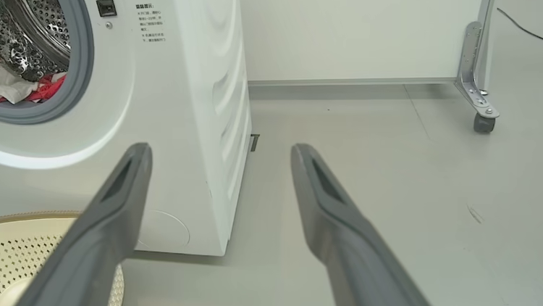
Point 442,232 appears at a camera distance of 77 cm.
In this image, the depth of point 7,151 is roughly 56 cm.
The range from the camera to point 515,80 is 128 cm.
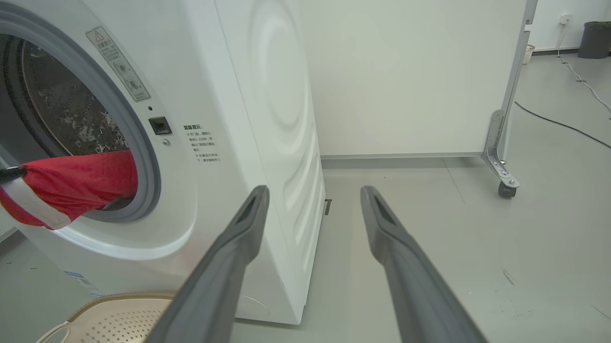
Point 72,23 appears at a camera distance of 24 cm.
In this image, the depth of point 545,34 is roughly 222 cm.
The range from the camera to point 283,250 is 42 cm.
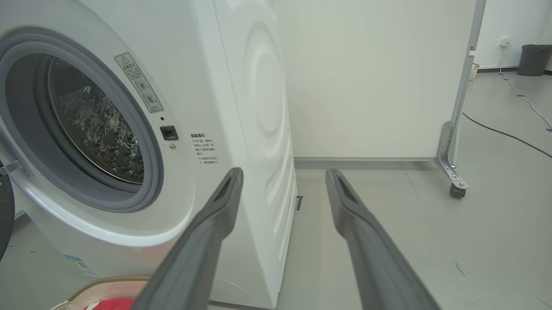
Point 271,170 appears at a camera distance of 50 cm.
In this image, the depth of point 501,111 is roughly 144 cm.
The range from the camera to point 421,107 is 80 cm.
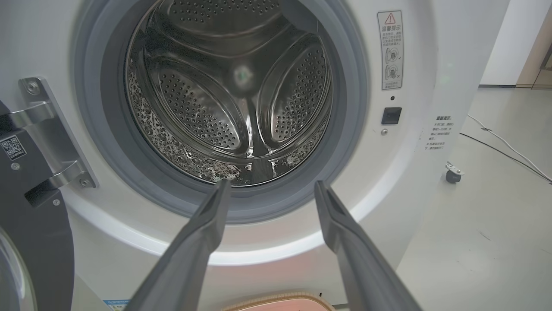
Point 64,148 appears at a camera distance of 24 cm.
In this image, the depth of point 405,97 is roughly 25 cm.
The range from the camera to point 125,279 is 35 cm.
